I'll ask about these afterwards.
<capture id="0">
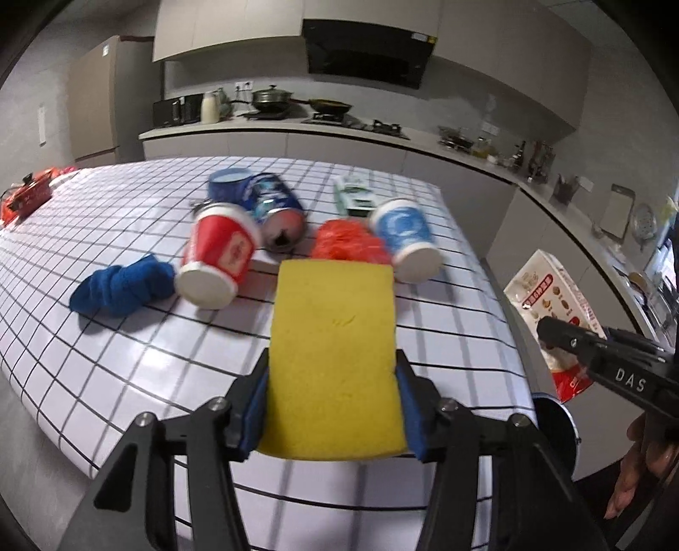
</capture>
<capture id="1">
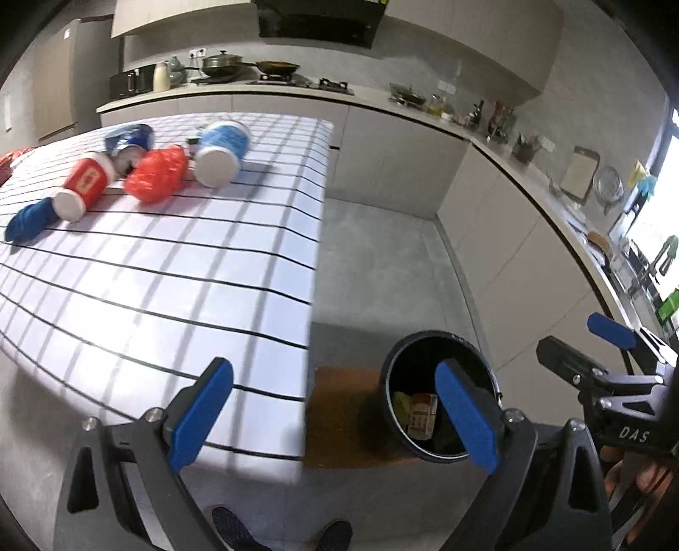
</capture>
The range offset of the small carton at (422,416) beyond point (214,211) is 0.27 meters.
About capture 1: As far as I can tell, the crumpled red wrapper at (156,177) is 0.21 meters from the camera.
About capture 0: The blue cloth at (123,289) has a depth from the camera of 0.17 meters.
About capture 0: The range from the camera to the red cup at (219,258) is 0.20 meters.
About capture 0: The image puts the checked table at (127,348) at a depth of 0.17 meters.
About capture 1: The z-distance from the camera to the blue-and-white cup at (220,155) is 0.24 meters.
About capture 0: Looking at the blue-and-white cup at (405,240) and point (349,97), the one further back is point (349,97).
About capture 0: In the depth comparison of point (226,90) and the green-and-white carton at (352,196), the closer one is the green-and-white carton at (352,196).
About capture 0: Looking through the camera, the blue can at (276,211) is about 0.25 meters away.
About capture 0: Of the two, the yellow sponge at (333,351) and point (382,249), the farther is point (382,249).
